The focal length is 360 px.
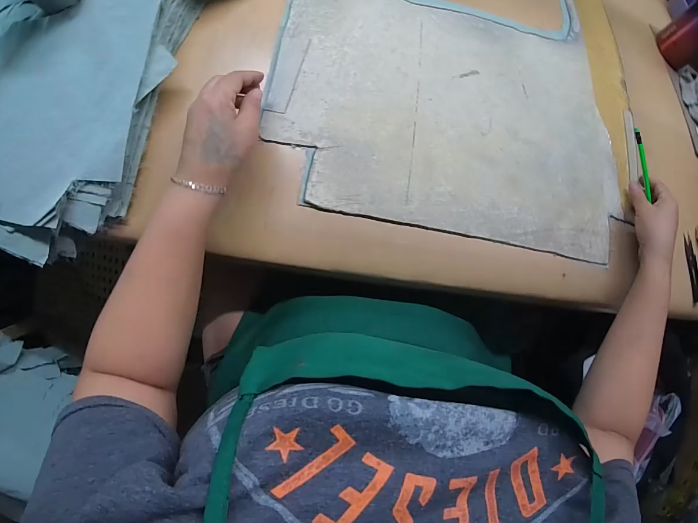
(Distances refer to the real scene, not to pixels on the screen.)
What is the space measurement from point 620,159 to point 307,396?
45.2cm

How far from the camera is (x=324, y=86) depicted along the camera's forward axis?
0.343m

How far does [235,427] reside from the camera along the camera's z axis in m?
0.159

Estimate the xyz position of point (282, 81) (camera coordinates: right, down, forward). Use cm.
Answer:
(-6.4, -18.6, 33.7)

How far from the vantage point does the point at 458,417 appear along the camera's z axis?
18.0cm

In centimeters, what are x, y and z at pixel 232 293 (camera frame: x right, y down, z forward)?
(-14.8, 4.2, 44.9)

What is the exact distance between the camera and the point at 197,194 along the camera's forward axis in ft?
0.841

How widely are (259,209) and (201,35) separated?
0.762 feet

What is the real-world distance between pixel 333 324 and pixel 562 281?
0.247 m

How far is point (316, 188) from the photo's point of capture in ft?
1.102

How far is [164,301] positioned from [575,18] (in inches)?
24.07

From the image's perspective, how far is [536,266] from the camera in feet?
1.113

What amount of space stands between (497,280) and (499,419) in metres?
0.180

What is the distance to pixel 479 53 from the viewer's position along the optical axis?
34.5cm

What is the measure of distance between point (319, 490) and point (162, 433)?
10.9 cm

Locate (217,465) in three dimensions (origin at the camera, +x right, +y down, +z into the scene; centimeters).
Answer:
(-5.6, 9.5, 13.9)

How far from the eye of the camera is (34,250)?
29.2cm

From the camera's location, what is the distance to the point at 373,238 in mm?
335
